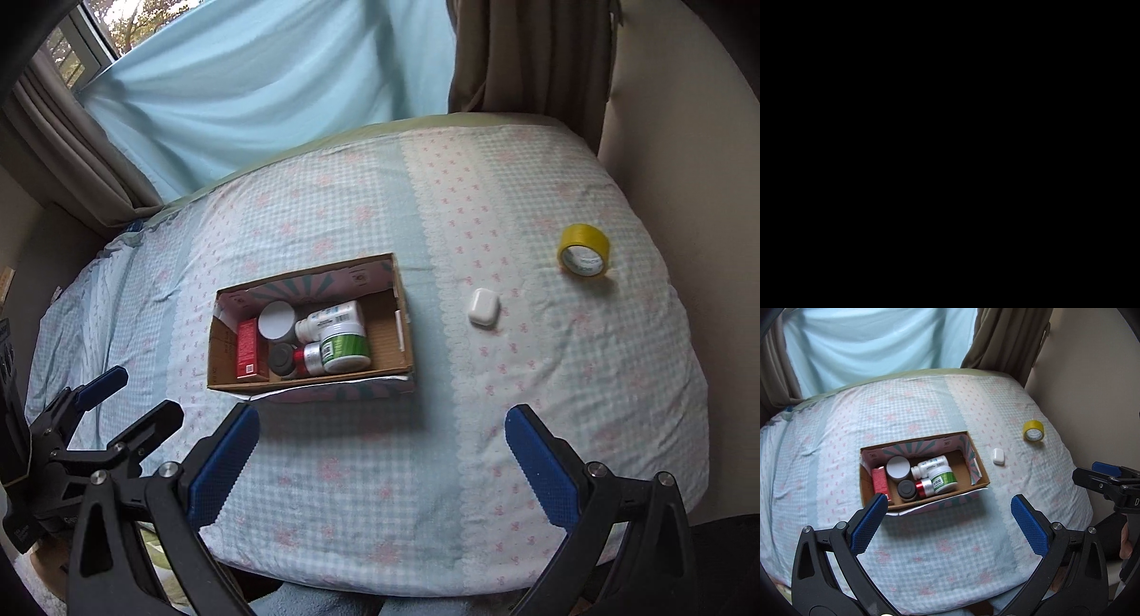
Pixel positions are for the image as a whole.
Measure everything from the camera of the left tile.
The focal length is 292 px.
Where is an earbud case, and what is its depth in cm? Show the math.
Location: (483, 307)
Edges: (469, 302), (498, 311)
Span in pixels = √((498 - 469)² + (311 - 302)²) = 30 px
Actual span ≈ 4.5 cm
Depth = focal length · actual span / span in pixels = 292 · 4.5 / 30 = 43.8 cm
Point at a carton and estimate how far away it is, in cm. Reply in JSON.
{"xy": [250, 351], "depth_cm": 44.7}
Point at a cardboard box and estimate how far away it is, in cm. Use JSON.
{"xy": [311, 323], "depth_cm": 43.8}
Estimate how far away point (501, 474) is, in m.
0.338
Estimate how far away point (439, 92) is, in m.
0.727
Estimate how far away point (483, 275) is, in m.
0.453
